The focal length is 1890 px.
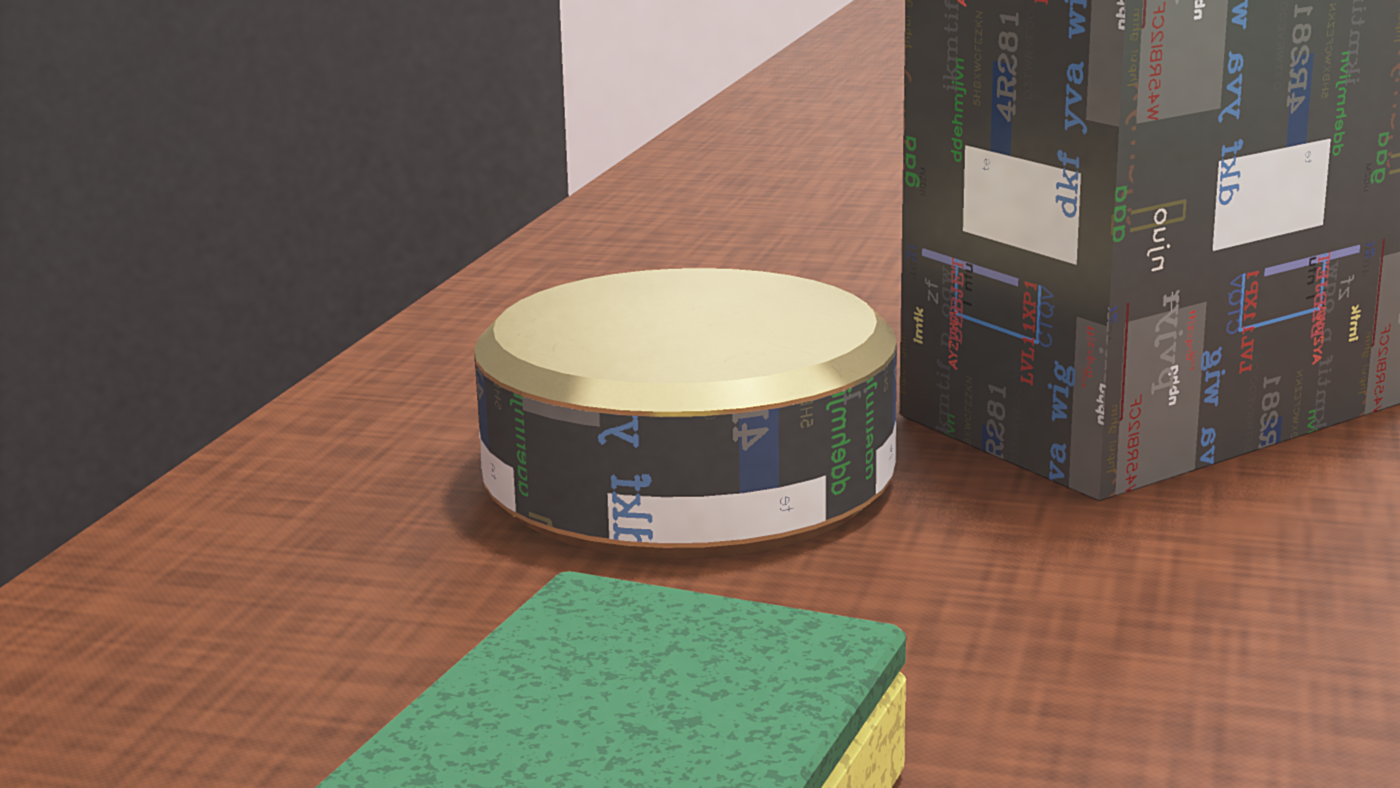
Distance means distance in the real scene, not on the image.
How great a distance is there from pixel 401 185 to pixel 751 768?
0.824m

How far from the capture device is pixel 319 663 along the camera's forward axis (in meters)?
0.319

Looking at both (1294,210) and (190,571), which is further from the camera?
(1294,210)

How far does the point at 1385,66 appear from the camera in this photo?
0.390 m

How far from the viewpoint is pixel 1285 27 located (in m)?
0.369

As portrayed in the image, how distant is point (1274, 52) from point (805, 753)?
0.198m

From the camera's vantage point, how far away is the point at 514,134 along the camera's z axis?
1182 millimetres

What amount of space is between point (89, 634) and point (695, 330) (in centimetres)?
12.7

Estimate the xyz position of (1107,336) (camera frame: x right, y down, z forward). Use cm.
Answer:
(7.9, -1.1, 36.5)

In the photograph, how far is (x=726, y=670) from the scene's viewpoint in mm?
262

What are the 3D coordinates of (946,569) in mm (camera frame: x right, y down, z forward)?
(46, 32, 349)

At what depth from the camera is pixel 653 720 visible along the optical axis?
0.818 ft

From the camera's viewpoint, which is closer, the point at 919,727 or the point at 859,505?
the point at 919,727

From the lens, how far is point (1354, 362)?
41.1 centimetres

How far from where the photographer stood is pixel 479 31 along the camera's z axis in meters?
1.117

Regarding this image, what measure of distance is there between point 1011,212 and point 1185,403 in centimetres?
5.3

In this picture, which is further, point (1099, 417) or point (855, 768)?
point (1099, 417)
